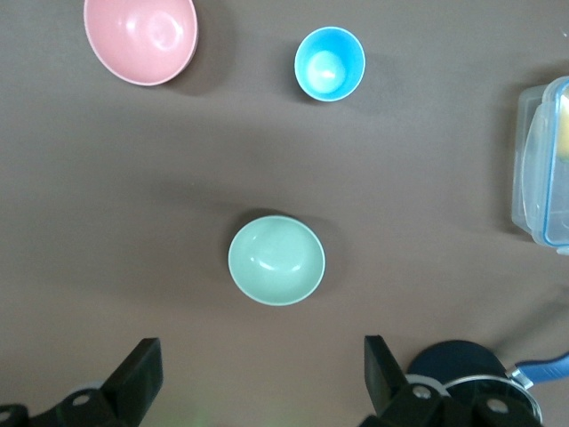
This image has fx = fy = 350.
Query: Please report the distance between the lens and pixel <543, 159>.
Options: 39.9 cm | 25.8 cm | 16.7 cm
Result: 39.9 cm
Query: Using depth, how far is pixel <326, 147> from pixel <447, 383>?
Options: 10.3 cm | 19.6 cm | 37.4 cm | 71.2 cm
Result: 37.4 cm
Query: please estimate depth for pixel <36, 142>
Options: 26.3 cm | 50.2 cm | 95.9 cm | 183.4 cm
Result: 50.2 cm
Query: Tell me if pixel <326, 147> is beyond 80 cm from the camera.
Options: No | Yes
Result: No
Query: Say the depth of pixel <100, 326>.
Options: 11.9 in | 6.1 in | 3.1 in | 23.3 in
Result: 23.3 in
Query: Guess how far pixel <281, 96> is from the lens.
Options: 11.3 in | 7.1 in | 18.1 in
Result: 18.1 in
